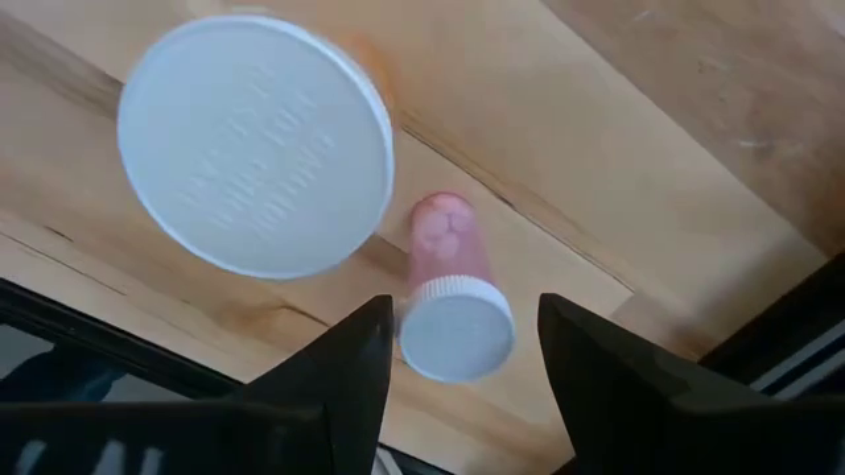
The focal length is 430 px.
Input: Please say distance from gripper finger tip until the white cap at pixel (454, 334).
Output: Roughly 14 millimeters.
